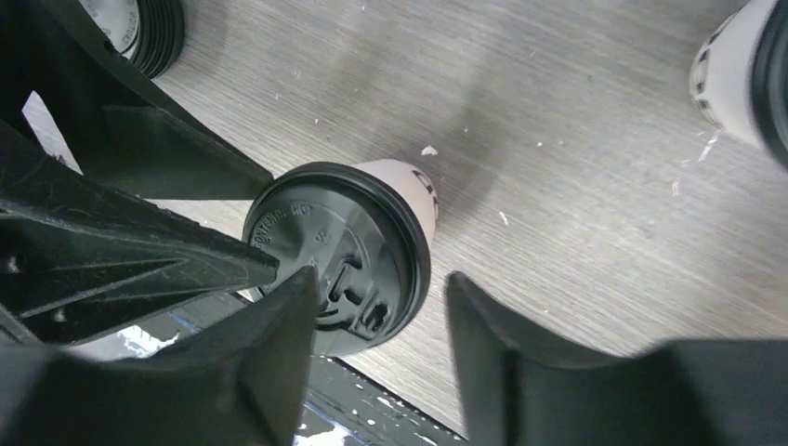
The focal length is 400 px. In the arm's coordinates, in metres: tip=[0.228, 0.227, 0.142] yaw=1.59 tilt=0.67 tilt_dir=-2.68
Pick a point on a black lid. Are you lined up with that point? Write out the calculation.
Black lid: pixel (332, 222)
Going straight down, the gripper lands at: (393, 263)
Error right in the image ~ -0.026 m
Error up in the image ~ 0.015 m
Image right, in the arm's axes = (cos(yaw), sin(yaw)) = (cos(1.59), sin(1.59)) = (-0.019, 1.000)
Image up, in the arm's axes = (-sin(yaw), cos(yaw)) = (-1.000, -0.019)
Move = error right * image right + error up * image up = -0.026 * (-0.019, 1.000) + 0.015 * (-1.000, -0.019) = (-0.015, -0.026) m
New position = tip + move = (0.228, 0.227) + (-0.015, -0.026) = (0.213, 0.201) m
Length of the move = sqrt((-0.015)**2 + (-0.026)**2) = 0.030 m
Lined up (within 0.02 m)? 0.030 >= 0.02, so no
